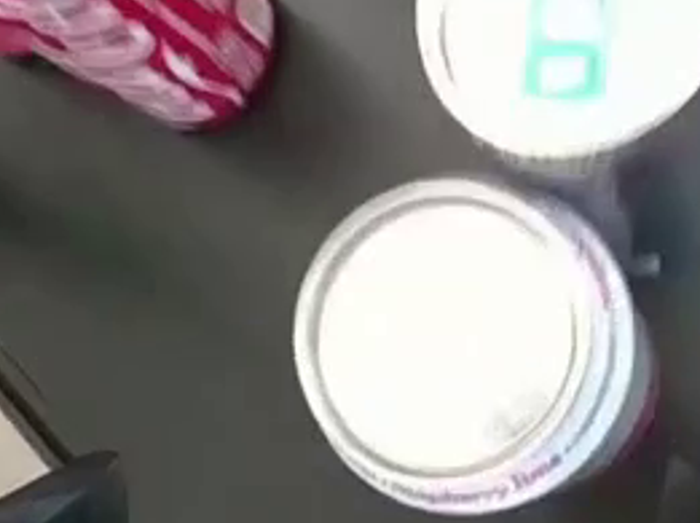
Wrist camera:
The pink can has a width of 6.3 cm.
